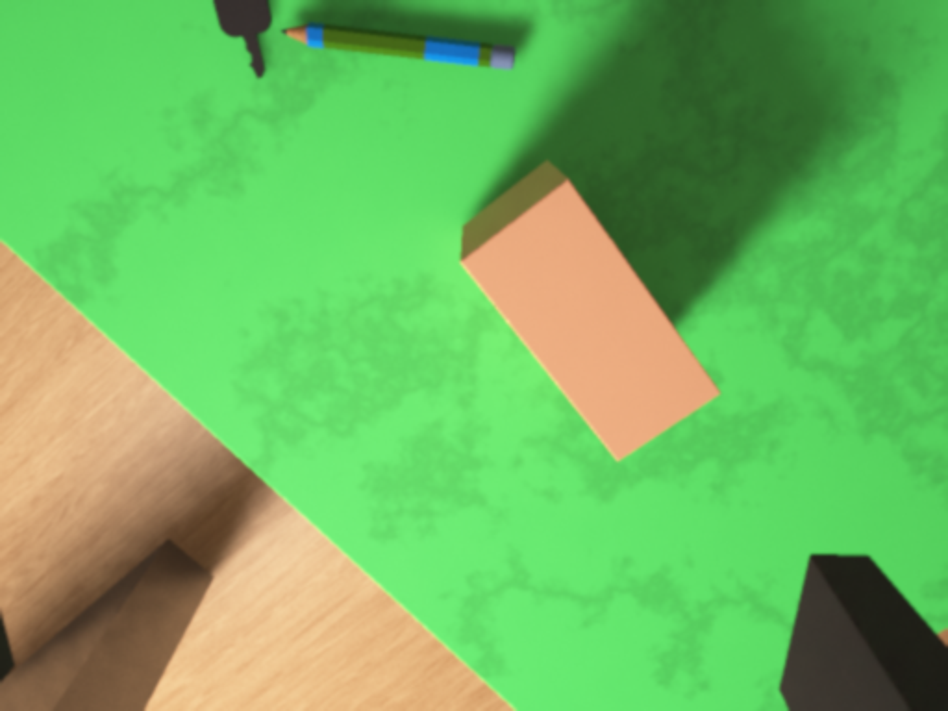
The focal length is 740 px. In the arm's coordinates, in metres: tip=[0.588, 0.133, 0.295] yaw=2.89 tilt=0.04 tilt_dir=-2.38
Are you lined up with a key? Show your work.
Key: at (245, 24)
Going straight down, the gripper lands at: (450, 229)
Error right in the picture ~ -0.092 m
Error up in the picture ~ 0.090 m
Picture right, in the arm's axes = (cos(yaw), sin(yaw)) = (cos(2.89), sin(2.89)) = (-0.969, 0.249)
Picture up, in the arm's axes = (-sin(yaw), cos(yaw)) = (-0.249, -0.969)
Move = error right * picture right + error up * picture up = -0.092 * (-0.969, 0.249) + 0.090 * (-0.249, -0.969) = (0.067, -0.110) m
Goal = tip + move = (0.588, 0.133) + (0.067, -0.110) = (0.655, 0.023) m
Length of the move = sqrt(0.067**2 + (-0.110)**2) = 0.129 m
Lined up (within 0.02 m)? 0.129 >= 0.02, so no
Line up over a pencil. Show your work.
Pencil: at (404, 45)
Going straight down, the gripper lands at: (450, 229)
Error right in the picture ~ -0.020 m
Error up in the picture ~ 0.083 m
Picture right, in the arm's axes = (cos(yaw), sin(yaw)) = (cos(2.89), sin(2.89)) = (-0.969, 0.249)
Picture up, in the arm's axes = (-sin(yaw), cos(yaw)) = (-0.249, -0.969)
Move = error right * picture right + error up * picture up = -0.020 * (-0.969, 0.249) + 0.083 * (-0.249, -0.969) = (-0.001, -0.085) m
Goal = tip + move = (0.588, 0.133) + (-0.001, -0.085) = (0.587, 0.048) m
Length of the move = sqrt((-0.001)**2 + (-0.085)**2) = 0.085 m
Lined up before the move (within 0.02 m)? 0.085 >= 0.02, so no
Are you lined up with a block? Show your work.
Block: at (584, 311)
Going straight down, the gripper lands at: (450, 229)
Error right in the picture ~ 0.056 m
Error up in the picture ~ -0.018 m
Picture right, in the arm's axes = (cos(yaw), sin(yaw)) = (cos(2.89), sin(2.89)) = (-0.969, 0.249)
Picture up, in the arm's axes = (-sin(yaw), cos(yaw)) = (-0.249, -0.969)
Move = error right * picture right + error up * picture up = 0.056 * (-0.969, 0.249) + (-0.018) * (-0.249, -0.969) = (-0.050, 0.031) m
Goal = tip + move = (0.588, 0.133) + (-0.050, 0.031) = (0.538, 0.164) m
Length of the move = sqrt((-0.050)**2 + 0.031**2) = 0.059 m
Lined up (within 0.02 m)? 0.059 >= 0.02, so no
